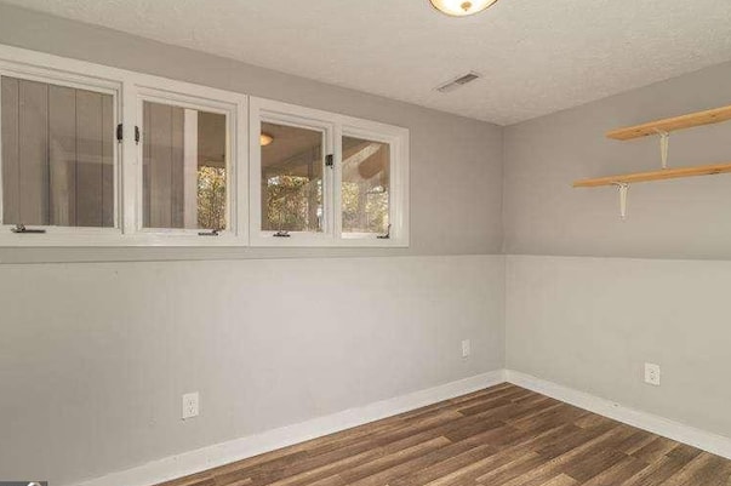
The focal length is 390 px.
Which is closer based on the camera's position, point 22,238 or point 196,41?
point 22,238

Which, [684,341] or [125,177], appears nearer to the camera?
[125,177]

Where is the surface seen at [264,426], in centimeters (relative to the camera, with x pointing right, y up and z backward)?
(-63, -115, -241)

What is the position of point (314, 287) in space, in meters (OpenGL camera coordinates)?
(-0.34, -0.30, -2.59)

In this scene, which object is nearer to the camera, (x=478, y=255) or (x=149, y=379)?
(x=149, y=379)

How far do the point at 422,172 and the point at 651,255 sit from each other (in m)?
1.72

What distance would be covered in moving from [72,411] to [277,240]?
136 cm

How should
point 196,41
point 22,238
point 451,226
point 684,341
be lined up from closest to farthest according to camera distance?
point 22,238
point 196,41
point 684,341
point 451,226

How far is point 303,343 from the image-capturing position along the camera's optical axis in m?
2.55

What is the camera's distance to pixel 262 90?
243cm

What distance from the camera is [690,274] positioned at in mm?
2494

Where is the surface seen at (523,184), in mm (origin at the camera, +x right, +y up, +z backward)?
(1439, 530, -3578)

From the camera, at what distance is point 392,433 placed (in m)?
2.63

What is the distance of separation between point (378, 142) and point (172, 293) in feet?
5.97

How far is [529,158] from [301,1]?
250 centimetres

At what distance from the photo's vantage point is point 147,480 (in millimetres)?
2035

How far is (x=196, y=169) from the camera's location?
2.31m

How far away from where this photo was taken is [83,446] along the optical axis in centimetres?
190

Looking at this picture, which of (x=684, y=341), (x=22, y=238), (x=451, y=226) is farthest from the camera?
(x=451, y=226)

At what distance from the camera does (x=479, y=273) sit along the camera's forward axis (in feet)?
11.5

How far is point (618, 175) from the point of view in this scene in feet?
9.53

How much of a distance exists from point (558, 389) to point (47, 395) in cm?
346

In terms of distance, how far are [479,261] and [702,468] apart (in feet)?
6.31
